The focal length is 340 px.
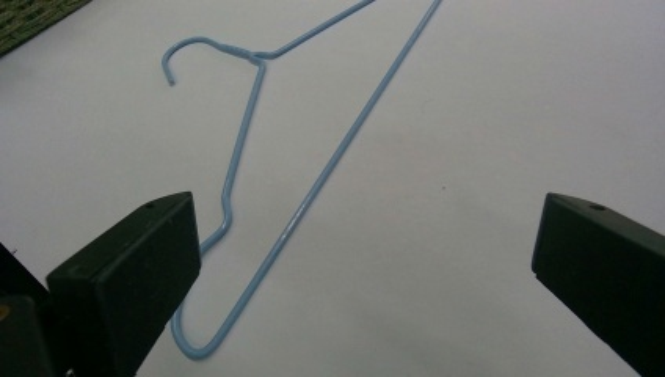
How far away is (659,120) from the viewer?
0.659 ft

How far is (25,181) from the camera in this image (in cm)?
24.7

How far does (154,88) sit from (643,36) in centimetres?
37.0

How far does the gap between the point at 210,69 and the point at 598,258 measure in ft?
0.952

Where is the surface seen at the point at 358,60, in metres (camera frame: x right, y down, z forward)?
(0.021, -0.100, 0.266)

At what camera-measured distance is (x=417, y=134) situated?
0.219m

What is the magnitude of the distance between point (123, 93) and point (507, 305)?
318 millimetres

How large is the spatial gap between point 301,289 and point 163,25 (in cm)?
30.3

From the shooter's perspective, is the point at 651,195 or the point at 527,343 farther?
the point at 651,195

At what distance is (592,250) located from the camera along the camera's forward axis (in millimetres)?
74

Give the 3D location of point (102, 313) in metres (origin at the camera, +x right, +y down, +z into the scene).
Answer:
(-0.038, 0.021, 0.056)

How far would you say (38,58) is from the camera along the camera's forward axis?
1.090 ft

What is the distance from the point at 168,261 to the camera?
0.248 feet

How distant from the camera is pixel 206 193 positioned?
0.718ft

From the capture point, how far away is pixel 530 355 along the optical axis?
0.147 meters

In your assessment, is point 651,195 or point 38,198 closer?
point 651,195

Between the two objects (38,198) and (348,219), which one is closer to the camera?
(348,219)
